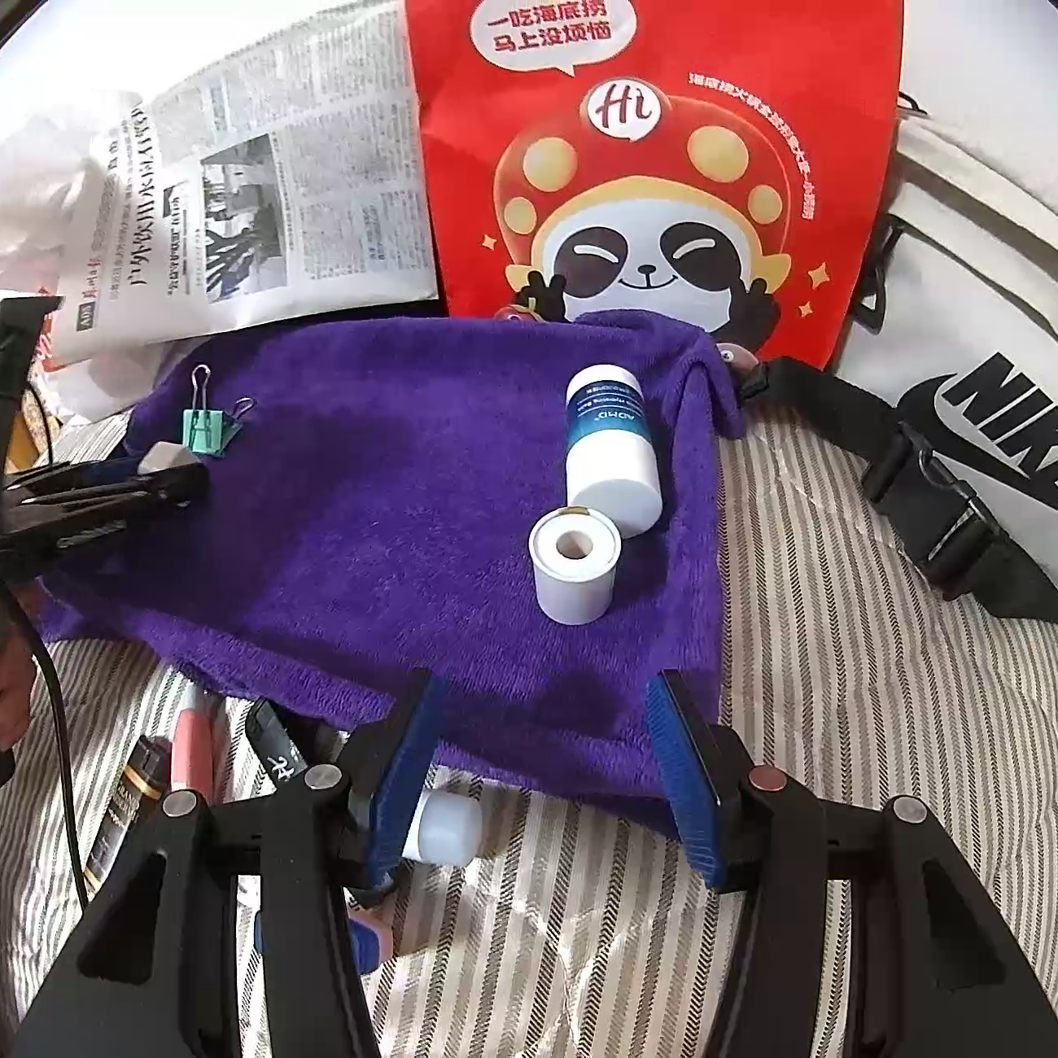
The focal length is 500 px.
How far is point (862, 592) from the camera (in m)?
0.186
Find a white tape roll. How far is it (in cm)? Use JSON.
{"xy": [573, 541], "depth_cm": 16.8}
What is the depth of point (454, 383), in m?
0.262
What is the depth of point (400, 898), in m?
0.128
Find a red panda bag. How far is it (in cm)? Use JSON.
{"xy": [690, 163], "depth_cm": 17.0}
